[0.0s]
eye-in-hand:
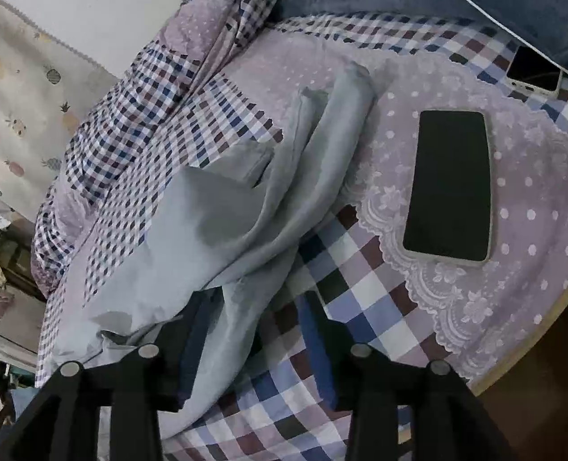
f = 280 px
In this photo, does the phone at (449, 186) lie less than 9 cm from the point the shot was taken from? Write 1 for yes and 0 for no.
0
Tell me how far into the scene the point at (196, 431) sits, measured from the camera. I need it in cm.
23.6 cm
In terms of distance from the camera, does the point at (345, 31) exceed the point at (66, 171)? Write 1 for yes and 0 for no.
0
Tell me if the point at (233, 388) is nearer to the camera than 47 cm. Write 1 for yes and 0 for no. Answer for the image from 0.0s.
1
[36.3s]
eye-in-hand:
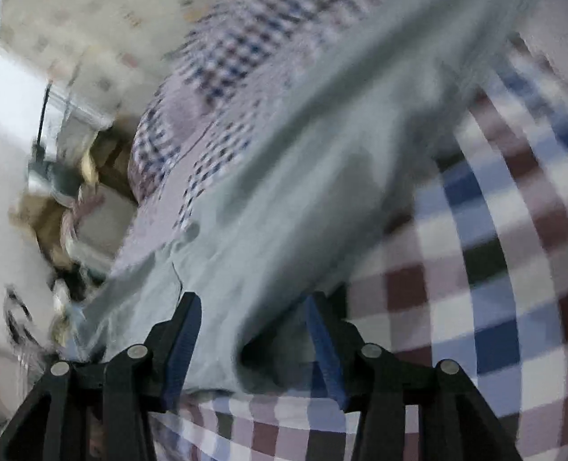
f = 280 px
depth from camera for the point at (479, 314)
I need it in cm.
10.8 cm
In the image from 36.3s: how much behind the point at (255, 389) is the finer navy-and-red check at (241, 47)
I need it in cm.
51.9 cm
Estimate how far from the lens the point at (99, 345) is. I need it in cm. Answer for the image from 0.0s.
33.7 cm
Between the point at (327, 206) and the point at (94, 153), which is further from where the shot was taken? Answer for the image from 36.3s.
the point at (94, 153)
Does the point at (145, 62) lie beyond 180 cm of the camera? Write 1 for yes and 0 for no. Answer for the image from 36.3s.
0
